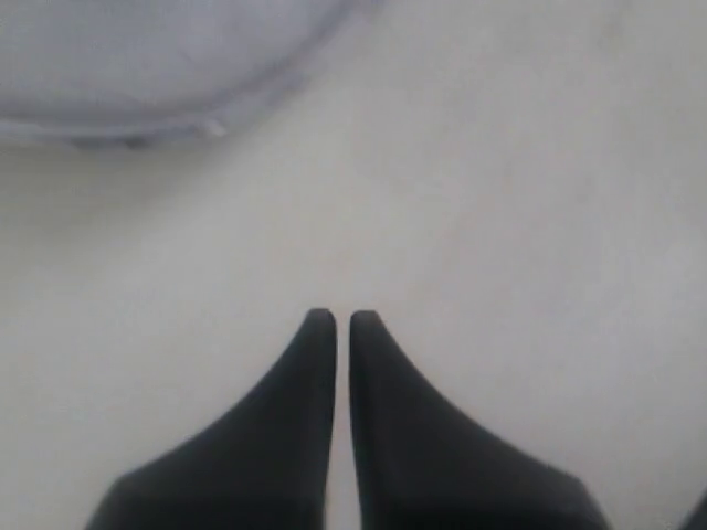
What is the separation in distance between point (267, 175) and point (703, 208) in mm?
189

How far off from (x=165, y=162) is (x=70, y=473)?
3.55 inches

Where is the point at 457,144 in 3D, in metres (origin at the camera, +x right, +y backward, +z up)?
(0.035, -0.180, 0.032)

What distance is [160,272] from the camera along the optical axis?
15.2 cm

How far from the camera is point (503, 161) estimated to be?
0.619 feet

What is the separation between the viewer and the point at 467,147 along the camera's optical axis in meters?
0.182

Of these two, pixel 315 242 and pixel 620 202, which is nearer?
pixel 315 242

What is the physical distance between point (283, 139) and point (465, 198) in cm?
6.7

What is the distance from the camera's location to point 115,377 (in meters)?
0.152

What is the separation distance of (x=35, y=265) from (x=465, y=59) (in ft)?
0.453

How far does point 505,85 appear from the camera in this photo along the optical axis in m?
0.183

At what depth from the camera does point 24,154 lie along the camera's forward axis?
13.3 cm

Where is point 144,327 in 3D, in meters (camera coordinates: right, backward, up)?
(-0.058, -0.153, -0.024)

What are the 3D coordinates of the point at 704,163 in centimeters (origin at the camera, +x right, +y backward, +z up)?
(14.7, -22.8, 3.2)

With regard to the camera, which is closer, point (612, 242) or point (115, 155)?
point (115, 155)

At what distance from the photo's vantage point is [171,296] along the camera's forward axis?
154mm

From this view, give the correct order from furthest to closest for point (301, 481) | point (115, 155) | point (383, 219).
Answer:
point (383, 219) → point (115, 155) → point (301, 481)

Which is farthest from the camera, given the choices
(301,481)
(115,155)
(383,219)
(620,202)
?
(620,202)

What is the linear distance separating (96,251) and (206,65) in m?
0.056

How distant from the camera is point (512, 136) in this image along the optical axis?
18.8 cm

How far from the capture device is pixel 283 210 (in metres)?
0.161

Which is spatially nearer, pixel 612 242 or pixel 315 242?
pixel 315 242
